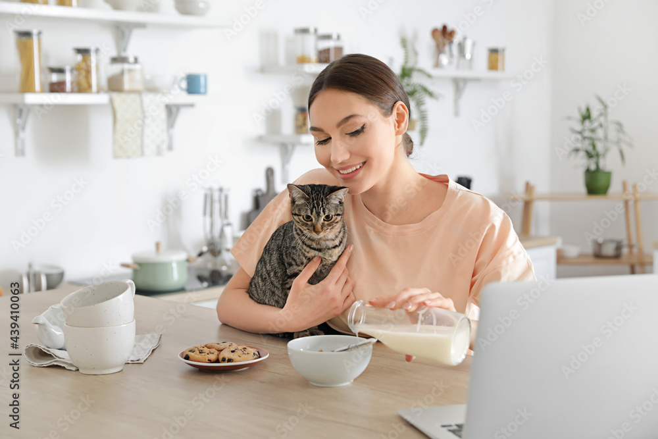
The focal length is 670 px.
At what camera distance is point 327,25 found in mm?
3385

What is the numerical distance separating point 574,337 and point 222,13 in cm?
263

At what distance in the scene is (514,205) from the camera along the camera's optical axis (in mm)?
4305

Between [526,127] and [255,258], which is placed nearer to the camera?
[255,258]

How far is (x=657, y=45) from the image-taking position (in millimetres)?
3965

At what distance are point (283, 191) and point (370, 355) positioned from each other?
63 cm

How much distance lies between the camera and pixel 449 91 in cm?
393

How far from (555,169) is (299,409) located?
13.0 ft

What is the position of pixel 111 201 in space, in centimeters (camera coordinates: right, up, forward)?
(-89, 8, 274)

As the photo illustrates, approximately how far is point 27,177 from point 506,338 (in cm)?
223

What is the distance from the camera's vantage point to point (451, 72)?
369 centimetres

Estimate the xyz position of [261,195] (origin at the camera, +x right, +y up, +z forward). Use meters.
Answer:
(-0.32, 0.12, 3.18)

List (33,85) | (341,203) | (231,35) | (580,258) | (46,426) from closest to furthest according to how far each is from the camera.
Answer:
1. (46,426)
2. (341,203)
3. (33,85)
4. (231,35)
5. (580,258)

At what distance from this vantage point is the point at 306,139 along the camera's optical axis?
3.05m

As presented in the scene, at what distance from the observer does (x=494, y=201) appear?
4.17 metres

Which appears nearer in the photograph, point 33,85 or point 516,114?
point 33,85

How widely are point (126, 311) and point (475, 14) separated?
344 centimetres

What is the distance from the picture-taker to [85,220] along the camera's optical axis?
267 centimetres

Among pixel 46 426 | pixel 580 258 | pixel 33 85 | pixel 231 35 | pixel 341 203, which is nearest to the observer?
pixel 46 426

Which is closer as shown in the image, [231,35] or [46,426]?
[46,426]

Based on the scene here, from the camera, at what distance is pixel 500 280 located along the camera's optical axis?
1283 millimetres

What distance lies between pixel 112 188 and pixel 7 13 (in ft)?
2.49

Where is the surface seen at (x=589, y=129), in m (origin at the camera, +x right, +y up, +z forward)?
(1.56, 0.54, 4.00)
